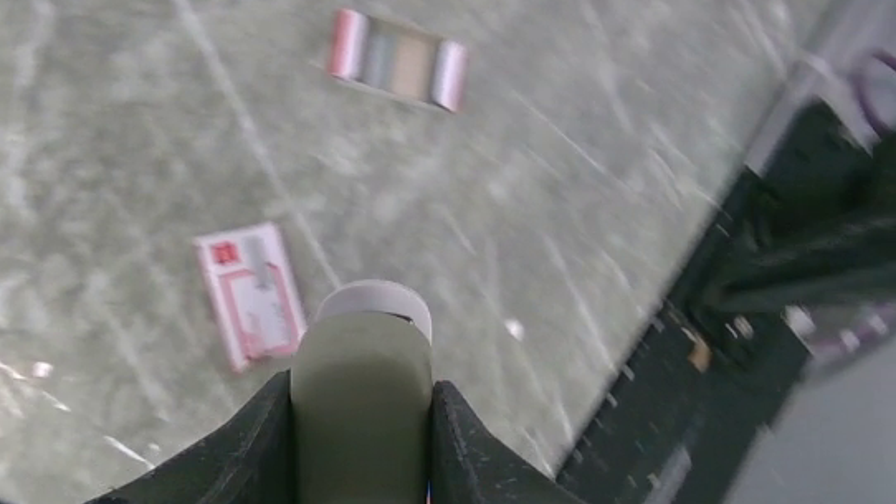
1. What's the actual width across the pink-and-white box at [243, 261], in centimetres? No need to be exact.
Around 4 centimetres across.
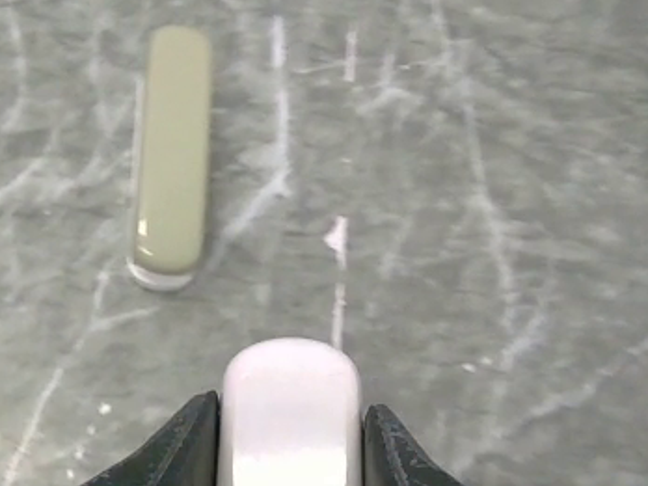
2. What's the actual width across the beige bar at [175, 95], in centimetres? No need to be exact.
Around 3 centimetres across.
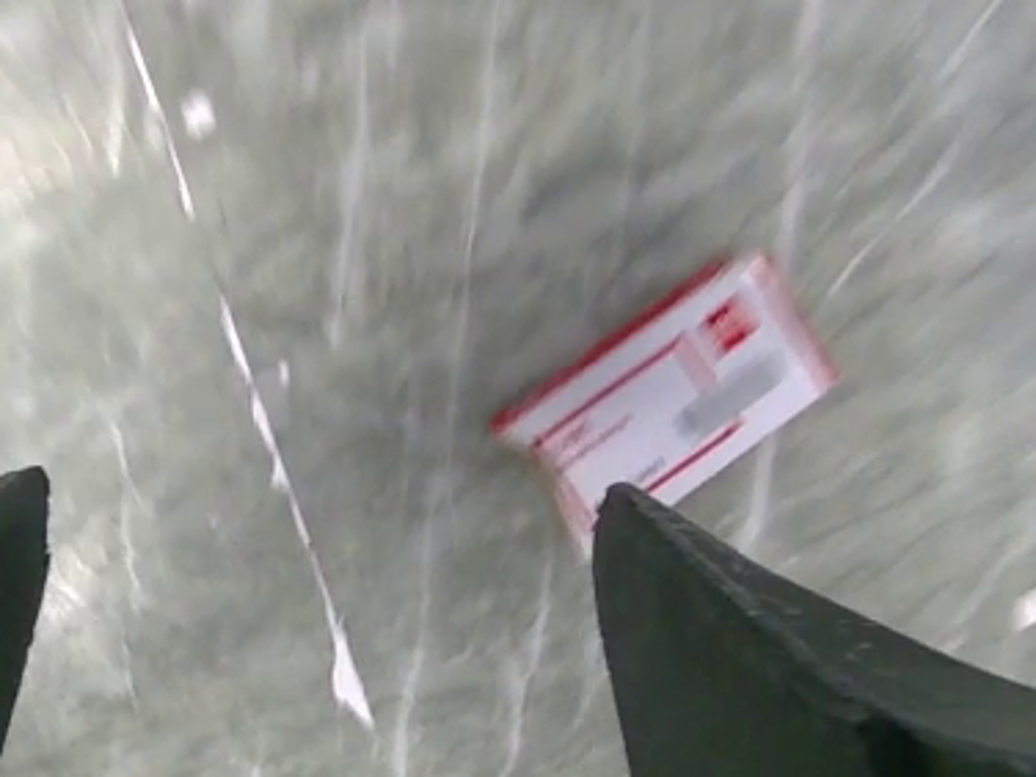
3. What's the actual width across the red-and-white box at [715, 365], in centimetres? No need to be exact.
Around 4 centimetres across.
